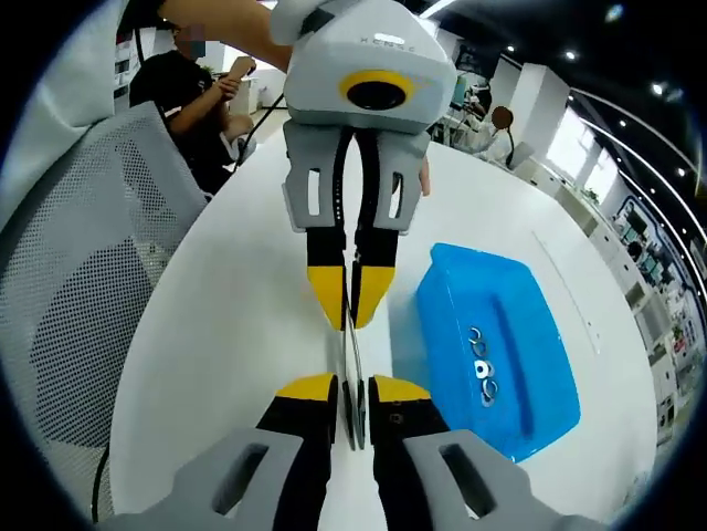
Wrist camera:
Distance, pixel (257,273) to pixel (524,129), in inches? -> 169.4
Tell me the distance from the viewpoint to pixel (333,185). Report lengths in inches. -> 4.8
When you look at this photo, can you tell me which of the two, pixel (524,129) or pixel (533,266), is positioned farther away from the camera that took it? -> pixel (524,129)
